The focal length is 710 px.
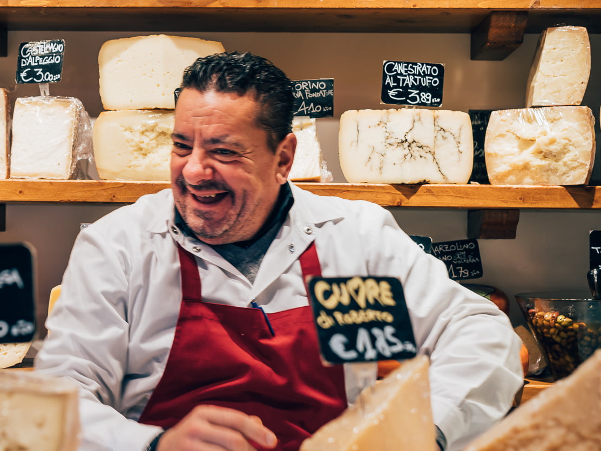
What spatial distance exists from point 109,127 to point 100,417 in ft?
3.83

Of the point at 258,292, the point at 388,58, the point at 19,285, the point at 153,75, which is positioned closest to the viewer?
the point at 19,285

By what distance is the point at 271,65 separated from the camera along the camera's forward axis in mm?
1904

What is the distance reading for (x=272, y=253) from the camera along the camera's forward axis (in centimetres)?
185

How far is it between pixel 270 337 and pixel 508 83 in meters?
1.56

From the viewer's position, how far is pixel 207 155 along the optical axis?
5.83 feet

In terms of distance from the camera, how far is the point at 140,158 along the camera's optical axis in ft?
7.65

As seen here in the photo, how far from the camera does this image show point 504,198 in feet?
7.63

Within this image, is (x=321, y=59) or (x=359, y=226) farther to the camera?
(x=321, y=59)

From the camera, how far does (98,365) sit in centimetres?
168

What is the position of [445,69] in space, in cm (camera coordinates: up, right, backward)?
(57, 53, -270)

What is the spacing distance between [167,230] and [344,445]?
3.56 ft

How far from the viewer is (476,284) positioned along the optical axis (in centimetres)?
266

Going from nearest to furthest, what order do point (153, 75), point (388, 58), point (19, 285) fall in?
1. point (19, 285)
2. point (153, 75)
3. point (388, 58)

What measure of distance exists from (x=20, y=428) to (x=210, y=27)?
2.11 metres

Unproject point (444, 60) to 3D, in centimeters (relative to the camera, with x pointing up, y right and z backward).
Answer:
(61, 53, -273)

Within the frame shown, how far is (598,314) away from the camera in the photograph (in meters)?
2.32

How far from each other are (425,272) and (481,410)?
458 millimetres

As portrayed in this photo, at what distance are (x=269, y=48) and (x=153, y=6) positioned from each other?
532 mm

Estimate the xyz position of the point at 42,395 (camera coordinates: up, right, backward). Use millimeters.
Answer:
(-182, -276, -735)

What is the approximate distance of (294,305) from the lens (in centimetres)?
182

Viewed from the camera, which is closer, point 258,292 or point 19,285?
point 19,285

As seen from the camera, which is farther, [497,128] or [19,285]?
[497,128]
